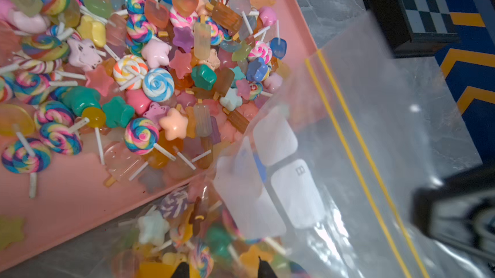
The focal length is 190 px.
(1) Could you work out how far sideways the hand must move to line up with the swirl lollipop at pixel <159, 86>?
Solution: 55mm to the left
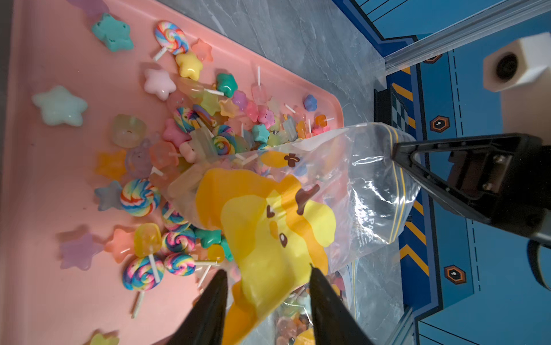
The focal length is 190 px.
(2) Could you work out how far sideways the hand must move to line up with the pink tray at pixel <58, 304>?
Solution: 131mm to the left
